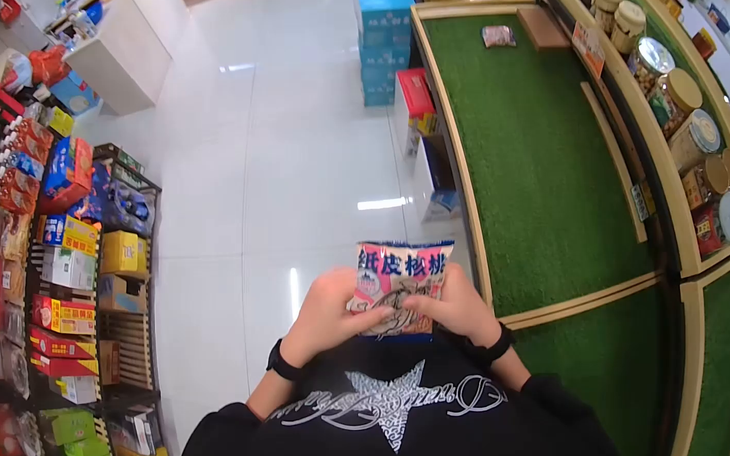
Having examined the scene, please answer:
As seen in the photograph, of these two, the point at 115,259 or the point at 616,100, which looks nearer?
the point at 616,100

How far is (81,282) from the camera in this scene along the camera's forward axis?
2.909 ft

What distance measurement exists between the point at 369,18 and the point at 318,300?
4.007ft

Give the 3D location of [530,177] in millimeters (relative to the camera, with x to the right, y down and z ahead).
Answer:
(504, -141, 859)

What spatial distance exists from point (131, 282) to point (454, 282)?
62.33 inches

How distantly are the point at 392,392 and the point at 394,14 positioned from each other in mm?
1316

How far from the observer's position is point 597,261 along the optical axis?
759 mm

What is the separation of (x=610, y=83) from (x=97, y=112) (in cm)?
314.2

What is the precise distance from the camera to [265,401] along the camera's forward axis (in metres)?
0.332

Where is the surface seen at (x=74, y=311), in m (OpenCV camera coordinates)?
(-1.143, 0.372, 0.827)

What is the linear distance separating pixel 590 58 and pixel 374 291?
723mm

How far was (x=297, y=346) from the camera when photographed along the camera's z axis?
32.5 cm

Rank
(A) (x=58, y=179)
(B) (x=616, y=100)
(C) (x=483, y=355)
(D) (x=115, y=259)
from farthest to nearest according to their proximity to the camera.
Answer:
(D) (x=115, y=259) → (A) (x=58, y=179) → (B) (x=616, y=100) → (C) (x=483, y=355)

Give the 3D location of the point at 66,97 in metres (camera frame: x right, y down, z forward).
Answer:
(-2.555, -1.047, 1.596)

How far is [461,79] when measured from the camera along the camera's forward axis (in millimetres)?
954

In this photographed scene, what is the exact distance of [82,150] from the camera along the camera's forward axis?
95.2cm

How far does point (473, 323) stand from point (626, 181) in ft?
2.914

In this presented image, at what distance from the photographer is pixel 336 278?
0.330 metres

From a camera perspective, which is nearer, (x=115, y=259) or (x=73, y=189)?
(x=73, y=189)

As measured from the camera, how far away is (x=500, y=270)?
2.595 ft

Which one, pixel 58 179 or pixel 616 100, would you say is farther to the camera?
pixel 58 179

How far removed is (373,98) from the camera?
5.190 ft

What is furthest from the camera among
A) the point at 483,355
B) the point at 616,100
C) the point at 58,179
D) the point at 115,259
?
the point at 115,259
